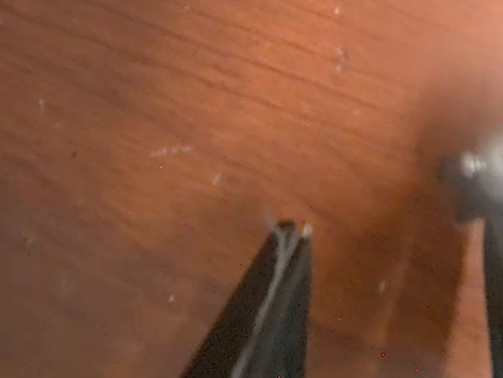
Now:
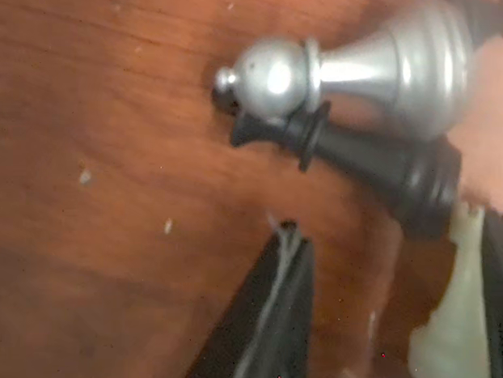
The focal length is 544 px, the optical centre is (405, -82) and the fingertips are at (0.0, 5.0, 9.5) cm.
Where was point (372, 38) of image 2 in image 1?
out of view
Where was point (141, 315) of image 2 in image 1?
[359, 368]
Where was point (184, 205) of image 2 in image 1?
[397, 267]
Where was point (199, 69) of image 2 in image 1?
[413, 135]
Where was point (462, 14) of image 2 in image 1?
out of view
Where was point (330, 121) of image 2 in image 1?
out of view
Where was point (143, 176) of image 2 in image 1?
[360, 235]
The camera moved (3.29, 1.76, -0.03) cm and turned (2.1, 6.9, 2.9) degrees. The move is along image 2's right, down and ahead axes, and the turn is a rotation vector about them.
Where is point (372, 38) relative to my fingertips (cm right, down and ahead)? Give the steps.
Same point in image 1: out of view, so can't triangulate
Depth by eye ≈ 10.2 cm
Right of the camera ≈ -0.6 cm
Down from the camera ≈ 2.1 cm
From the fingertips = (right, down, depth) - fingertips = (-0.6, 2.1, 10.2) - (0.0, 5.0, 9.5) = (-0.6, -2.9, 0.7) cm
Is that point where the fingertips would close? no
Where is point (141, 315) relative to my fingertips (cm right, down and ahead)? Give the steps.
Same point in image 1: (359, 368)
Lens distortion: small
Without the rotation = (359, 368) rotated by (-2.1, -6.9, -2.9) degrees = (314, 414)
Disparity in x = 314 - 141 = 173 px
Pixels from centre = 314 - 405 = -91 px
Depth = (focal length · move right - pixels from centre · move ahead) / disparity = (544 · 3.29 - (-91) · (-0.03)) / 173 = (1789.76 - 2.73) / 173 = 1787.03 / 173 = 10.3 cm
Right of the camera ≈ -5.0 cm
Down from the camera ≈ 7.0 cm
From the fingertips = (right, down, depth) - fingertips = (-5.0, 7.0, 10.3) - (0.0, 5.0, 9.5) = (-5.0, 2.0, 0.8) cm
Is that point where the fingertips would close? no
